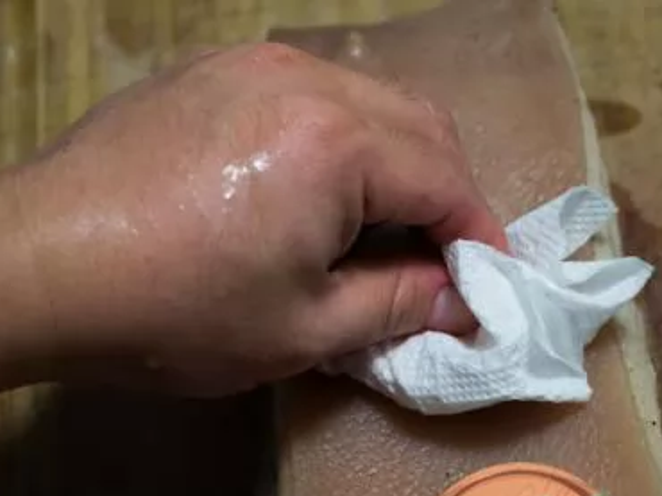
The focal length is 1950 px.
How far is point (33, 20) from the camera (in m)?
0.899
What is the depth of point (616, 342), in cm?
74.0
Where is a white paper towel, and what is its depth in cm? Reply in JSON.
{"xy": [510, 316], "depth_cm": 70.3}
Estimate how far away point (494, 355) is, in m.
0.695
